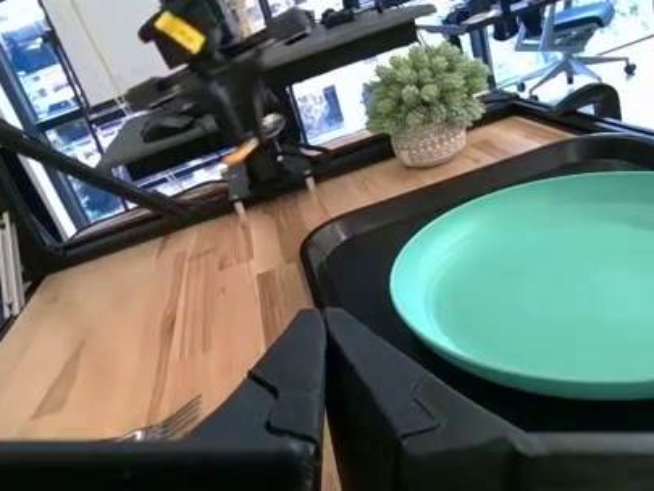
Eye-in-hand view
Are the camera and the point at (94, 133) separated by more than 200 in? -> No
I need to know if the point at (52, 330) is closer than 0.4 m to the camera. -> No
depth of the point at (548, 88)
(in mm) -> About 3513 mm
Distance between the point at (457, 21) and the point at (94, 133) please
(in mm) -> About 2398 mm
